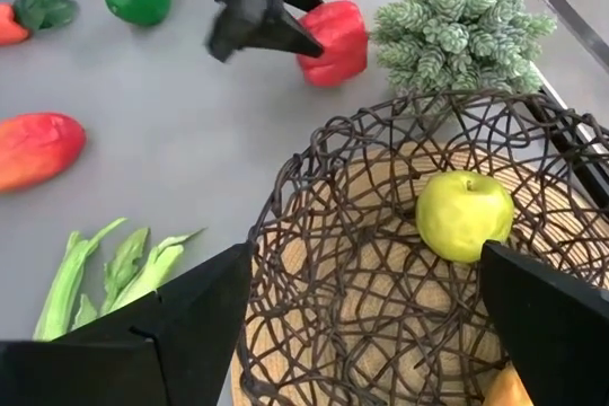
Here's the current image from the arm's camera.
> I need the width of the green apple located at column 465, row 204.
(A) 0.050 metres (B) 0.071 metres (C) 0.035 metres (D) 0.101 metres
(B)
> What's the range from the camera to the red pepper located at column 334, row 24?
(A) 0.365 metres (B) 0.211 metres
(A)
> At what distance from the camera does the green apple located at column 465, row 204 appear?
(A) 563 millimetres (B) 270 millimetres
(B)
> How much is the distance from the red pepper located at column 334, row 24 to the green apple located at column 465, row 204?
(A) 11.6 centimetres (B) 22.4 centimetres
(B)
